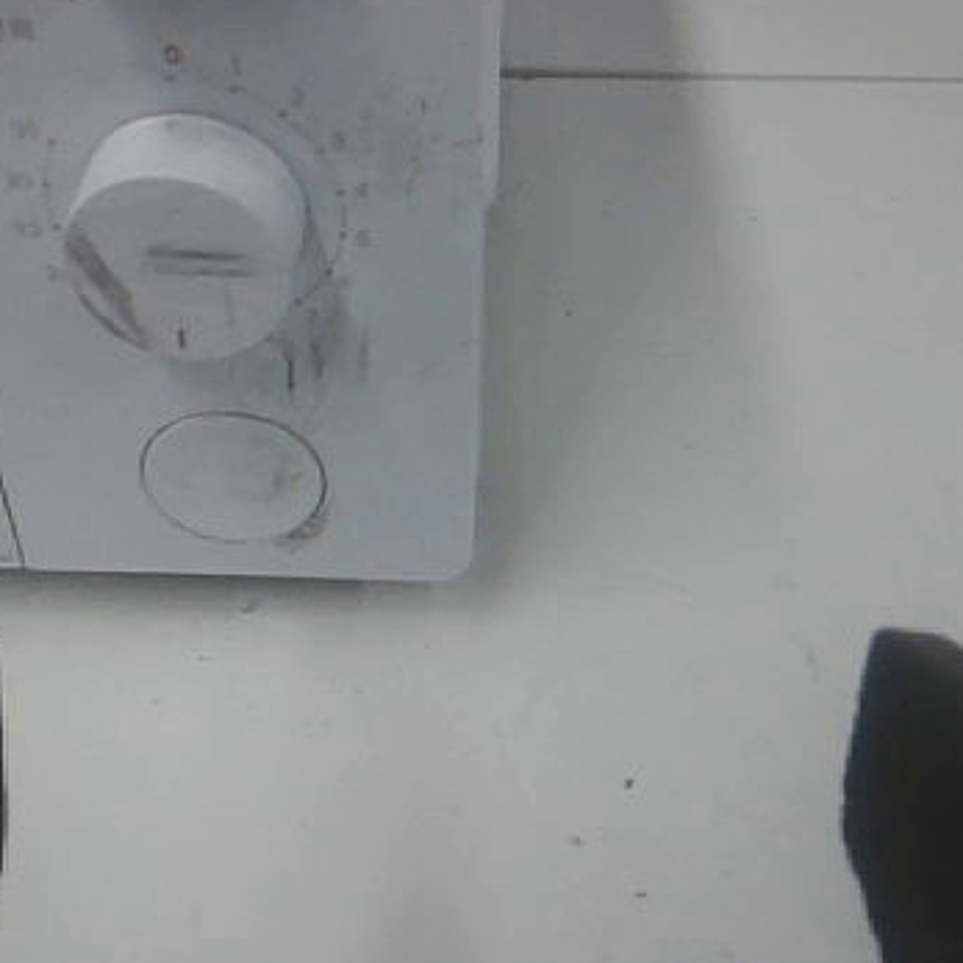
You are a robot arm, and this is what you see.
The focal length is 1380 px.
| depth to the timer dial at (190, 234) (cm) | 21.5 |
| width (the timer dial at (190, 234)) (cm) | 3.7 |
